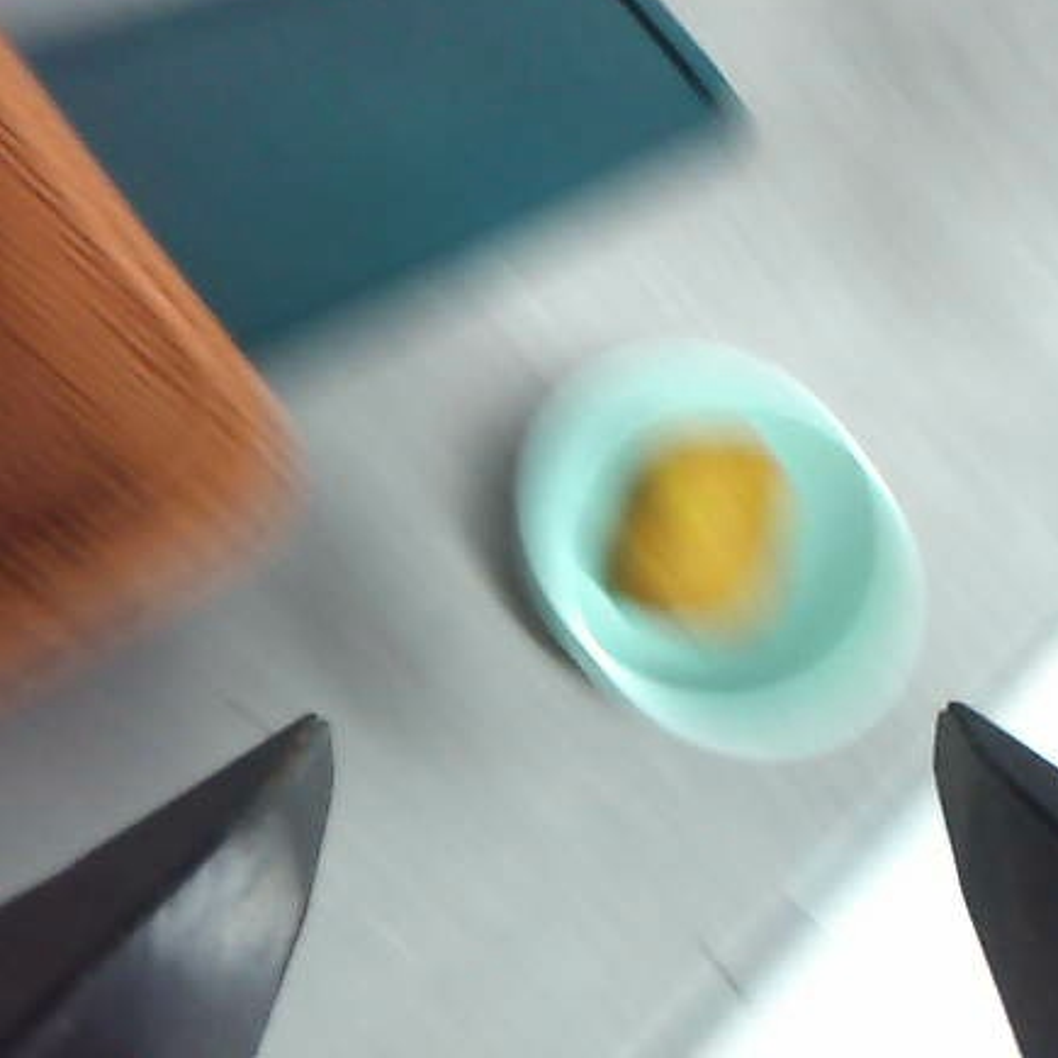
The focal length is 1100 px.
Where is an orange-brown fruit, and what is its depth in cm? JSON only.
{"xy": [696, 529], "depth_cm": 33.5}
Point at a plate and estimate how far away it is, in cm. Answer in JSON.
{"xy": [375, 132], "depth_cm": 40.8}
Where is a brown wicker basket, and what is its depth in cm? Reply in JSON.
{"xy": [15, 378], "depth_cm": 32.3}
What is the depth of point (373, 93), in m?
0.414
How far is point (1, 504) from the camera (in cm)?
30.9
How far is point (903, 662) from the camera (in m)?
0.401
